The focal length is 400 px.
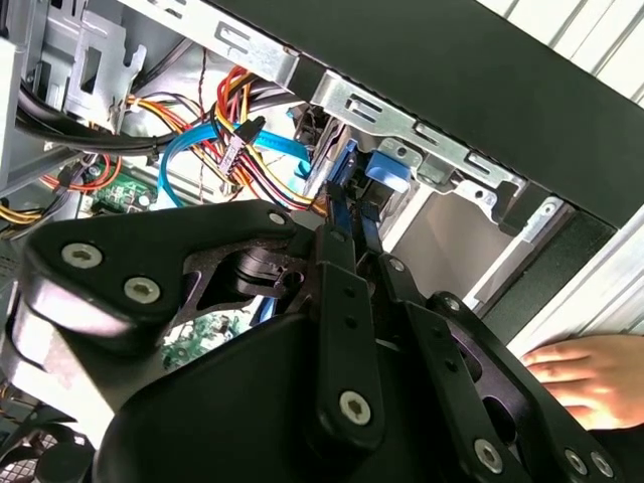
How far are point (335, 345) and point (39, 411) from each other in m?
0.400

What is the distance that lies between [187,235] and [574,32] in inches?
12.25

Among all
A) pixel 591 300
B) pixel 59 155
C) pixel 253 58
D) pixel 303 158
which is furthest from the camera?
pixel 591 300

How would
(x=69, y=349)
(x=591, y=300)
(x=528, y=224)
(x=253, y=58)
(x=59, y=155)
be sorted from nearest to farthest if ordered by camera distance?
(x=69, y=349)
(x=253, y=58)
(x=528, y=224)
(x=59, y=155)
(x=591, y=300)

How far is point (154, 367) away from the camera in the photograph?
2.75 inches

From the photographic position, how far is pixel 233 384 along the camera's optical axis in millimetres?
67

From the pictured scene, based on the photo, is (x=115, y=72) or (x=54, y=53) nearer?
(x=115, y=72)

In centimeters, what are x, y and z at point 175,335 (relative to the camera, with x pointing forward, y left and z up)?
(38.4, 14.0, -9.3)

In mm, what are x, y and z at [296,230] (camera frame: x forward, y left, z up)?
(118, 7, 3)

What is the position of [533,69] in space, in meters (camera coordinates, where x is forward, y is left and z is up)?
(0.123, -0.067, 0.053)

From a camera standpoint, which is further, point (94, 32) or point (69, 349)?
point (94, 32)

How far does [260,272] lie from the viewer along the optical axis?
0.364ft

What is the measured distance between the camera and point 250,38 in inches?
4.90

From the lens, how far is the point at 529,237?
0.155 meters

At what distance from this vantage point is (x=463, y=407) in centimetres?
7.4

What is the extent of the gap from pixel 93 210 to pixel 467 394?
0.320 m

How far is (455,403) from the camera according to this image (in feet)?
0.241

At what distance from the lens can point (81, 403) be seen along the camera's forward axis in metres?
0.066

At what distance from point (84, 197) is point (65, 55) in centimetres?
10.6

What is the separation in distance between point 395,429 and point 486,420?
1.7 centimetres

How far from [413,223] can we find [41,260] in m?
0.291

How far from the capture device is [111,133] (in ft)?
0.809

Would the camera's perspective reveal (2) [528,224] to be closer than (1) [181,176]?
Yes
